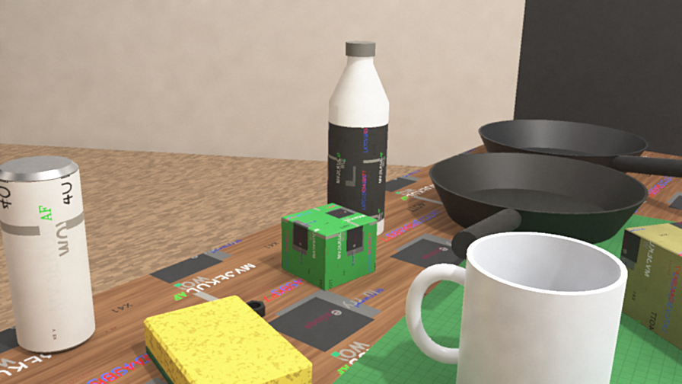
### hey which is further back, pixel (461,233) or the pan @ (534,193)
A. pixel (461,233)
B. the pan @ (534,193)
B

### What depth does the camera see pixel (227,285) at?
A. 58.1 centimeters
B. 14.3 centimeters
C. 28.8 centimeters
A

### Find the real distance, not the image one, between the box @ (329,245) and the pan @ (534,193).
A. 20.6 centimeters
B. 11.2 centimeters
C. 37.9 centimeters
C

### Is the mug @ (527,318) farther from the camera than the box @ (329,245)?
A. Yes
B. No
B

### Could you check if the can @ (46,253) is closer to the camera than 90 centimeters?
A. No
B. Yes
B

